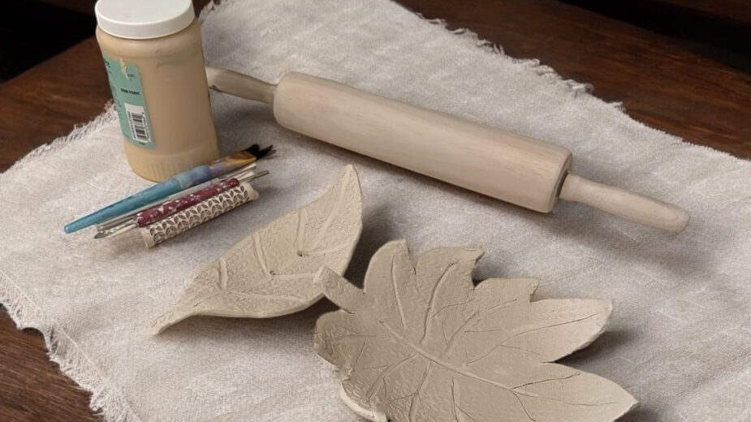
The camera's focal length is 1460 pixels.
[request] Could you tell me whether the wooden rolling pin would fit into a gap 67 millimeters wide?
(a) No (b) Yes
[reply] (b) Yes
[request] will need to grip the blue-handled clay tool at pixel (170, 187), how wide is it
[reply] 11 millimeters
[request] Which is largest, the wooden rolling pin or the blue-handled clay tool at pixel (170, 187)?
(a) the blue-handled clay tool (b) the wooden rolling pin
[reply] (b) the wooden rolling pin
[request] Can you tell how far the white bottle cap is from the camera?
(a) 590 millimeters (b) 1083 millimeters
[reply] (b) 1083 millimeters
